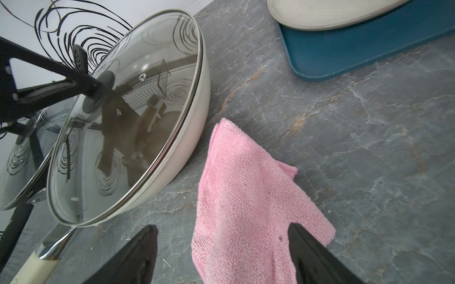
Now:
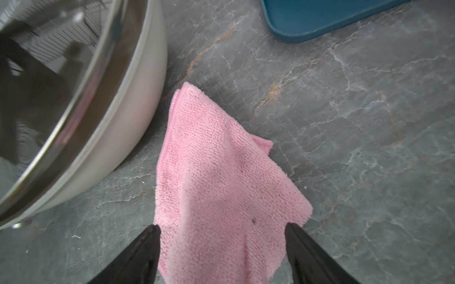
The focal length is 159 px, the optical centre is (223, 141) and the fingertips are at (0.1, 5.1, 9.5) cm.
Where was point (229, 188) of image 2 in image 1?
[258, 207]
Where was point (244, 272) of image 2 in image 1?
[272, 283]
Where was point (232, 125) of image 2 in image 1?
[261, 152]
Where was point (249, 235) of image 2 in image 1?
[276, 251]
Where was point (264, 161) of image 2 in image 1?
[289, 185]
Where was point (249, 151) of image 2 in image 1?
[276, 176]
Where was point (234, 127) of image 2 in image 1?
[263, 155]
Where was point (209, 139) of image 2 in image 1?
[241, 164]
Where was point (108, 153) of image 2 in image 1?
[165, 173]
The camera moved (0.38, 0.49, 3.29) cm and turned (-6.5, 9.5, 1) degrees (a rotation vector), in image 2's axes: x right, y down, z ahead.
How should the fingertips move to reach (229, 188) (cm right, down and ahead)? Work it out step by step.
Same point in image 1: (258, 207)
Lens distortion: small
Without the rotation = (258, 207) rotated by (6.5, -9.5, -1) degrees = (231, 185)
Disparity in y = 185 - 188 = -3 px, too small to triangulate
Depth ≈ 12.8 cm
Right of the camera ≈ 0.5 cm
Down from the camera ≈ 3.5 cm
From the fingertips = (right, down, depth) - fingertips = (0.5, 3.5, 12.8) - (0.1, 5.1, 9.5) = (0.4, -1.6, 3.3) cm
Is that point where the fingertips would close? no
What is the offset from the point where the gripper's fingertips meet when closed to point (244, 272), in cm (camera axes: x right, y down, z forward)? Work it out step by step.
Same point in image 1: (272, 283)
Lens distortion: small, but non-square pixels can throw off triangulation
Depth ≈ 11.8 cm
Right of the camera ≈ 1.6 cm
Down from the camera ≈ 9.1 cm
From the fingertips = (right, down, depth) - fingertips = (1.6, 9.1, 11.8) - (0.1, 5.1, 9.5) = (1.5, 4.0, 2.3) cm
Is that point where the fingertips would close? no
